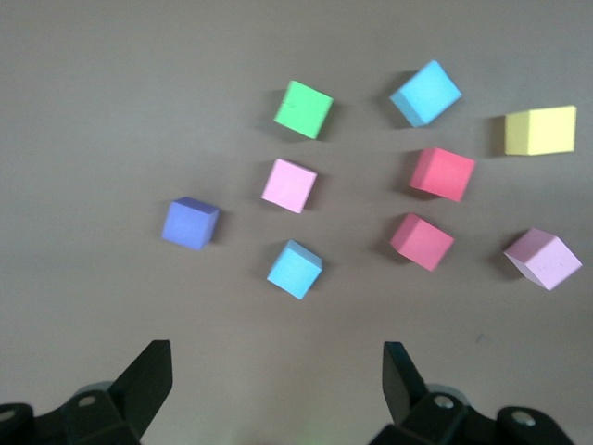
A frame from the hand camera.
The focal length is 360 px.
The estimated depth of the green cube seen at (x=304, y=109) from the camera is 49.6 cm.
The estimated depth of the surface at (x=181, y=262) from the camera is 60.9 cm.
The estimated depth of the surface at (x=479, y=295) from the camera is 60.6 cm.
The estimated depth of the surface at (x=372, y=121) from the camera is 55.5 cm.
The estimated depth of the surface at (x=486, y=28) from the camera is 52.4 cm.
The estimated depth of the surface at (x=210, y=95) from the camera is 55.4 cm.
